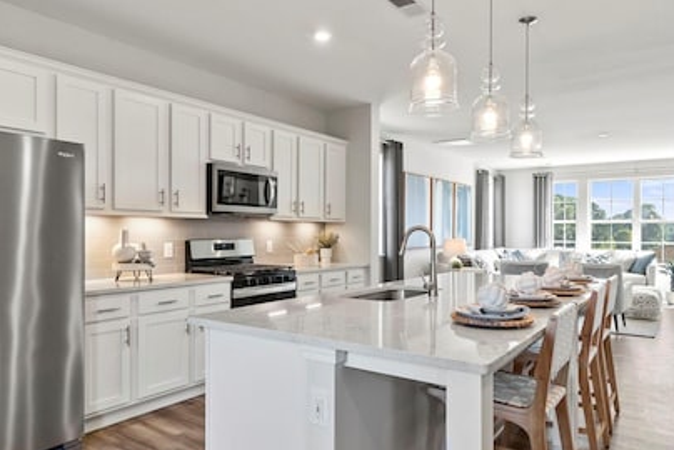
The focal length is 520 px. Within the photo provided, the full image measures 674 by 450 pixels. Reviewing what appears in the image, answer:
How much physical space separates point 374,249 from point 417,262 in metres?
2.44

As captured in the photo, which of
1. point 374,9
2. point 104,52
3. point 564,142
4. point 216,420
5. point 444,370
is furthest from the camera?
point 564,142

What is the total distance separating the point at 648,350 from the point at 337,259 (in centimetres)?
332

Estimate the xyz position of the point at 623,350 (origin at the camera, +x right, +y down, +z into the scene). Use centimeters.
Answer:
(291, 128, 524)

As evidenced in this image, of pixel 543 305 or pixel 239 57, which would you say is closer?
pixel 543 305

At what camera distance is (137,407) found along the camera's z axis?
11.2 ft

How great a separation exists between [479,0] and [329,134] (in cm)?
299

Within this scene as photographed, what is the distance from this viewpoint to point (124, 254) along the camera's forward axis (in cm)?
353

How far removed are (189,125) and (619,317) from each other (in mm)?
5825

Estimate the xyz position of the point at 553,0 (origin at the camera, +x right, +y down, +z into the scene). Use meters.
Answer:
(1.27, -1.31, 3.06)

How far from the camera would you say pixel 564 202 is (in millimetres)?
10611

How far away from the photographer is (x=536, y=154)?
11.8 ft

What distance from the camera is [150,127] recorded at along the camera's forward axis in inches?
148

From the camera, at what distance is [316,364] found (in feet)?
5.66

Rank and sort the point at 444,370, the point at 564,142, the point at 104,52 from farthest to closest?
the point at 564,142 > the point at 104,52 > the point at 444,370

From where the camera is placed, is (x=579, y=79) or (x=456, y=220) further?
(x=456, y=220)

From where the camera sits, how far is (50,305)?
2728 mm

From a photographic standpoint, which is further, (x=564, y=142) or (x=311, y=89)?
(x=564, y=142)

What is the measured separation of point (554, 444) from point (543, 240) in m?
8.33

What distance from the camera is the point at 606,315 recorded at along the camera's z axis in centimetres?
304

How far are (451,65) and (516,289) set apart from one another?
112 cm

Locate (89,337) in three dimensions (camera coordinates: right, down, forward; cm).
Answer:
(-146, 66, 309)

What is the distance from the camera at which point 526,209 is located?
431 inches
